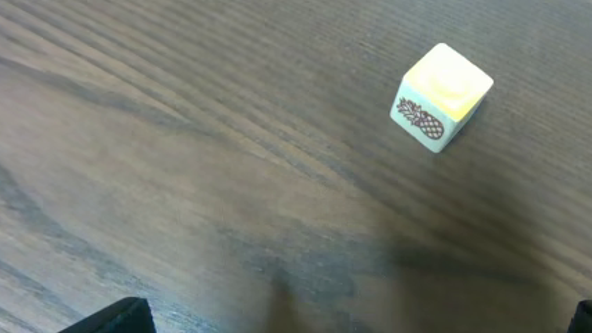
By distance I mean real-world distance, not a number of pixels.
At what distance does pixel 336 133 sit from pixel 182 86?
73 millimetres

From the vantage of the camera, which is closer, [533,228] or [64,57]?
[533,228]

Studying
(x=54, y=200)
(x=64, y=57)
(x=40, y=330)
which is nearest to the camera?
(x=40, y=330)

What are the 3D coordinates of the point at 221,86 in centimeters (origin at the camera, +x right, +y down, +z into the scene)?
(-3.3, -3.6, 21.2)

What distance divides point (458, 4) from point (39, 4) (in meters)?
0.211

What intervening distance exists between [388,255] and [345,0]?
0.137 m

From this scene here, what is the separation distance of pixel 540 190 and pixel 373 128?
0.266 feet

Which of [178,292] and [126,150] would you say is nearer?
[178,292]

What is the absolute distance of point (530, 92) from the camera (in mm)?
214

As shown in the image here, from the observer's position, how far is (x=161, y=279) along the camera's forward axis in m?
0.176

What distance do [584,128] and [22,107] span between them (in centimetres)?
25.7

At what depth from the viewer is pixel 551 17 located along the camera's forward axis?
23.7cm

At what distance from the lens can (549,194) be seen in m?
0.191

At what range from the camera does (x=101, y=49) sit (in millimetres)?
220

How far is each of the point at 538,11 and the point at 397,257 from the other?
0.169 m

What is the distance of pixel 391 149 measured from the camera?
0.200 m

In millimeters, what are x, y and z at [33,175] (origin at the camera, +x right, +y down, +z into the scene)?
(-103, 4, 193)

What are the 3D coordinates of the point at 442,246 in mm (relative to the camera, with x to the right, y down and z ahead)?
(61, 33, 181)

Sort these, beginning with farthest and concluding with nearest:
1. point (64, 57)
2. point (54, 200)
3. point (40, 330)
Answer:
point (64, 57) > point (54, 200) > point (40, 330)

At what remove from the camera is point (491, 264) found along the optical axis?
0.583ft

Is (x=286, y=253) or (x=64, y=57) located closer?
(x=286, y=253)

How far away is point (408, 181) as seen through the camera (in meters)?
0.193

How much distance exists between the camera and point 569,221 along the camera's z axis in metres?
0.186
